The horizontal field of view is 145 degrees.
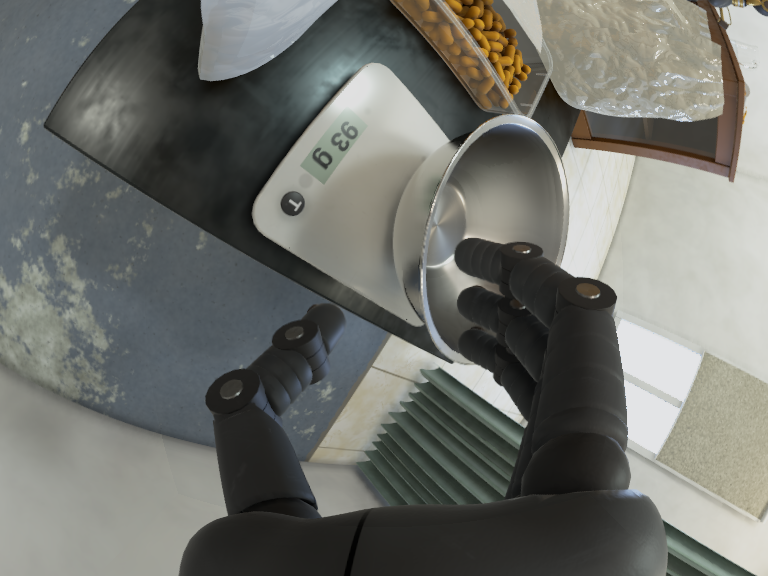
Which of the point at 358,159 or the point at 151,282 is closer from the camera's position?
the point at 358,159

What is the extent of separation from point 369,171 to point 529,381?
7.61 inches

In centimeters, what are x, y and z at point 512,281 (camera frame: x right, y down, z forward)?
(4.2, -0.2, 9.4)

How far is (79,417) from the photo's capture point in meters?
0.355

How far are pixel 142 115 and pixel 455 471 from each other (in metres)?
0.887

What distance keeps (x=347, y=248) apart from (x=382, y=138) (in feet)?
0.312

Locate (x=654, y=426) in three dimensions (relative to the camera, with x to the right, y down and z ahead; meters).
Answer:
(1.626, 0.833, 1.178)

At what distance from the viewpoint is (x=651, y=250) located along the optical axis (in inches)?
63.19

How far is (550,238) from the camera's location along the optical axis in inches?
10.91

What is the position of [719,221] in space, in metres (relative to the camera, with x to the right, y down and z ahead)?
(2.487, -0.493, 1.216)

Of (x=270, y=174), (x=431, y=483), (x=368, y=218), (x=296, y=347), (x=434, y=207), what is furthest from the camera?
(x=431, y=483)

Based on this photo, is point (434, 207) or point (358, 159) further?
point (358, 159)

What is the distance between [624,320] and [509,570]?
7.339 feet

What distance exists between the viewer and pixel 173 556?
0.878 feet

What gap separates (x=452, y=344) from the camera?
234mm

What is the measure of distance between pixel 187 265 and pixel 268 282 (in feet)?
0.545

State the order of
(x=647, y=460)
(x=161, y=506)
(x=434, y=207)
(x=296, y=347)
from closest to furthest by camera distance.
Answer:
(x=296, y=347) < (x=434, y=207) < (x=161, y=506) < (x=647, y=460)

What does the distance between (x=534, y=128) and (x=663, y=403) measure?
204.6 cm

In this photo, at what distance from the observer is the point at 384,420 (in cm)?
92.6

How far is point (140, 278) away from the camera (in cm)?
42.2

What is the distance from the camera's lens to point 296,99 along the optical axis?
0.194 m

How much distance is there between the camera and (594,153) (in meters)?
1.275

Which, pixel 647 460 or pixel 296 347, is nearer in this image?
pixel 296 347
